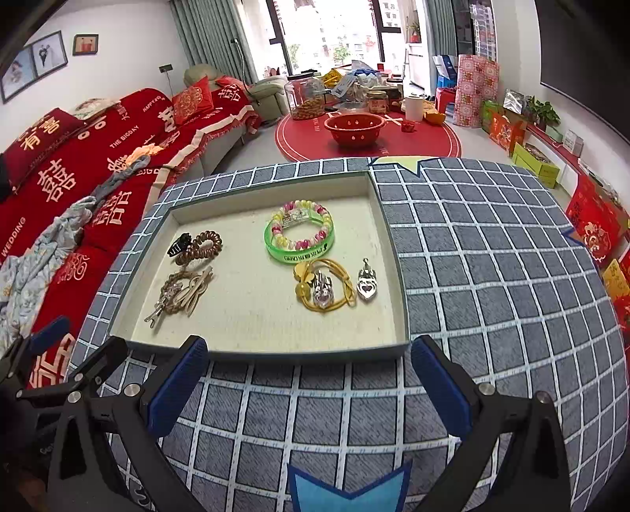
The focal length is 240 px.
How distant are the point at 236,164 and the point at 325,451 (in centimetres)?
194.7

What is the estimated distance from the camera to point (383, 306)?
196 mm

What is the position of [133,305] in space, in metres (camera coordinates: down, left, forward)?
(0.044, 0.211, 0.235)

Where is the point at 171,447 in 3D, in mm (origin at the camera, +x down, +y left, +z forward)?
(155, 119, 142)

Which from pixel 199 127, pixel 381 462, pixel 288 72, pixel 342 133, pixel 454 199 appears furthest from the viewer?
pixel 288 72

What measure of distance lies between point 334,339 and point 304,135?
2.590 ft

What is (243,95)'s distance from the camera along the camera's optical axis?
5.447 feet

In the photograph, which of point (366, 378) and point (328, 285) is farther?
point (328, 285)

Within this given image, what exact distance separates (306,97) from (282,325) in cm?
119.3

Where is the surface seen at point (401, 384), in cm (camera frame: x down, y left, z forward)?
(8.4, -6.7, 15.3)

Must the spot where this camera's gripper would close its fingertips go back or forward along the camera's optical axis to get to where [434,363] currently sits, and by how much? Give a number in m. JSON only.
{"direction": "back", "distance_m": 0.050}

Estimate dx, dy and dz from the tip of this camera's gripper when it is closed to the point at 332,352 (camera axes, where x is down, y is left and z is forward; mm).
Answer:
(16, -14, 17)

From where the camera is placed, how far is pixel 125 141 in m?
1.148

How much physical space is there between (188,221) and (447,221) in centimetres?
35.1

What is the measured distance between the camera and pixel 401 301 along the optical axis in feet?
0.548

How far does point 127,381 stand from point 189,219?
0.791 ft

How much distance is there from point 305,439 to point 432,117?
995 millimetres

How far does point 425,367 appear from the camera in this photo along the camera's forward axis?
8.7cm

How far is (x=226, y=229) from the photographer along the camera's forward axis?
297mm

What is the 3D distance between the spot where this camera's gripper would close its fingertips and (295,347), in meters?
0.065

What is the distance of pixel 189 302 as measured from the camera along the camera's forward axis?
227mm

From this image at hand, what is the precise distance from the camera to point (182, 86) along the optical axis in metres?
1.954

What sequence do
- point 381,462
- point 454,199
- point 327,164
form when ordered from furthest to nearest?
point 327,164 → point 454,199 → point 381,462

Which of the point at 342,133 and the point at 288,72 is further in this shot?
the point at 288,72

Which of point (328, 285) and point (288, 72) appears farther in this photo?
point (288, 72)

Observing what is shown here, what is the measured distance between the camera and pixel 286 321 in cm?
20.2

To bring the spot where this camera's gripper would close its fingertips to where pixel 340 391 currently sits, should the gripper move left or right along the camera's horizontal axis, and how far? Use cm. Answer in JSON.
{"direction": "right", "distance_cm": 2.2}
